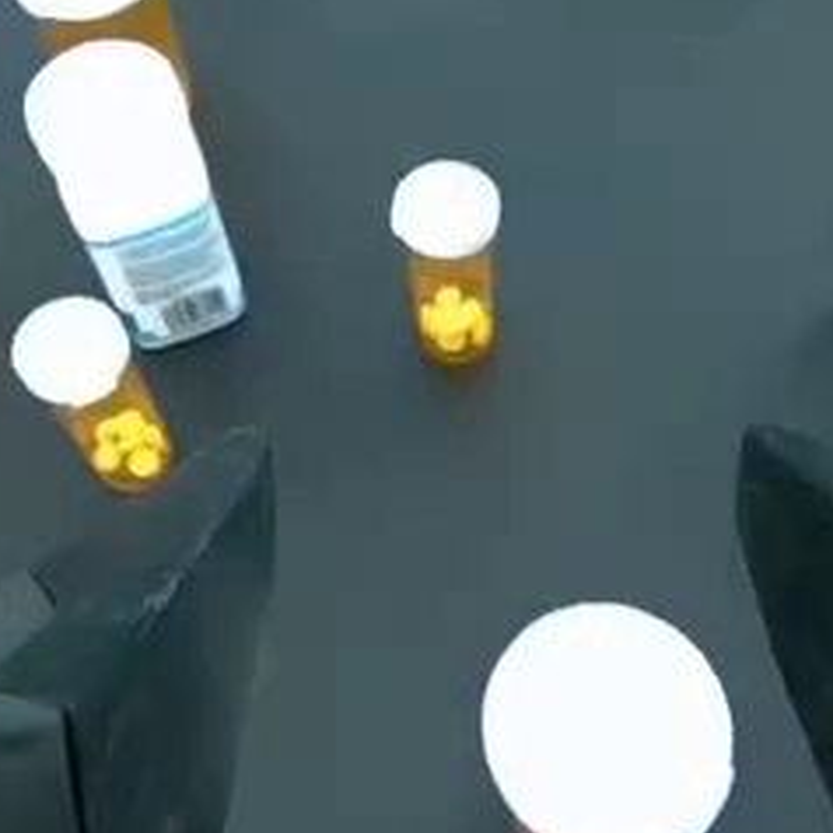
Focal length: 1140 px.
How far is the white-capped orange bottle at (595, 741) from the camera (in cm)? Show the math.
Real span ≈ 4.5 cm
Endpoints: (499, 787), (720, 682)
Span in the image = √((720 - 499)² + (787 - 682)²) = 245 px
Depth = focal length · real span / span in the image = 1140 · 4.5 / 245 = 20.9 cm
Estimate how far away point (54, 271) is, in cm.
36.3
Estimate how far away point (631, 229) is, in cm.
35.4
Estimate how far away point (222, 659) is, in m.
0.084
